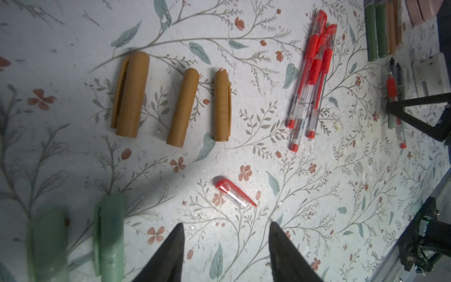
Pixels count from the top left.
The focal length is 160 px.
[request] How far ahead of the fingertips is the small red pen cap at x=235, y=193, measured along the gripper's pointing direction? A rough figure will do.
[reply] ~0.06 metres
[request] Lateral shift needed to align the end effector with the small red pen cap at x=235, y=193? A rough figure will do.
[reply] right 0.01 metres
